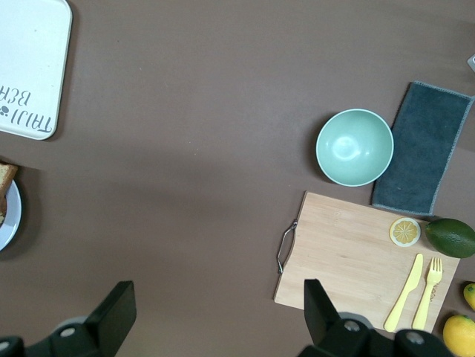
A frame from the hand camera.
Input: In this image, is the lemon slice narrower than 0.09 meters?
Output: Yep.
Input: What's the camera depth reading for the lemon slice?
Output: 0.550 meters.
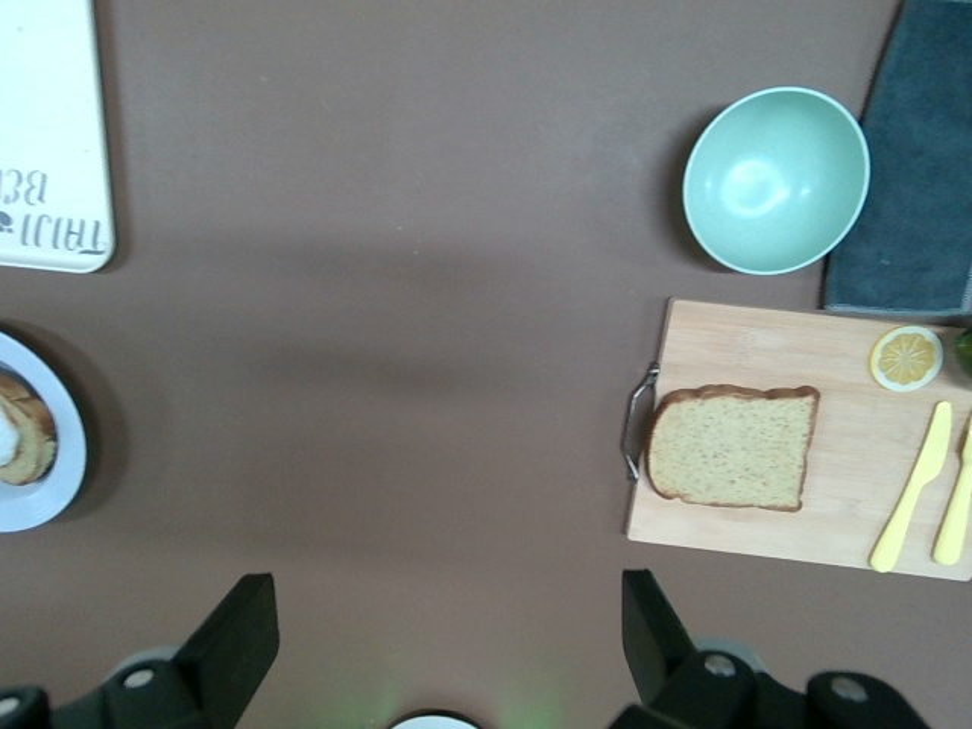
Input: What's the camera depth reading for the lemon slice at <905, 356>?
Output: 0.499 meters.
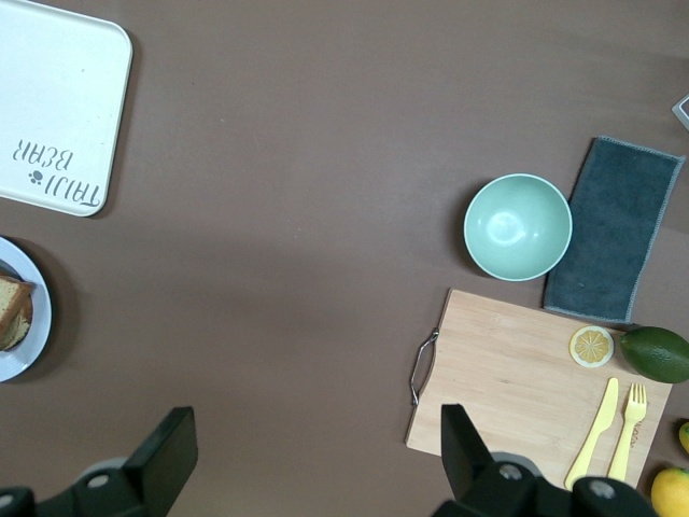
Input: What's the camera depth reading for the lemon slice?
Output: 0.563 meters.
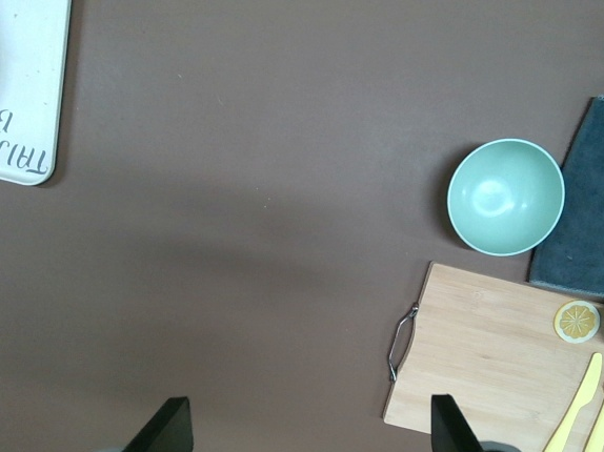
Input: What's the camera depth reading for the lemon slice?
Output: 0.528 meters.
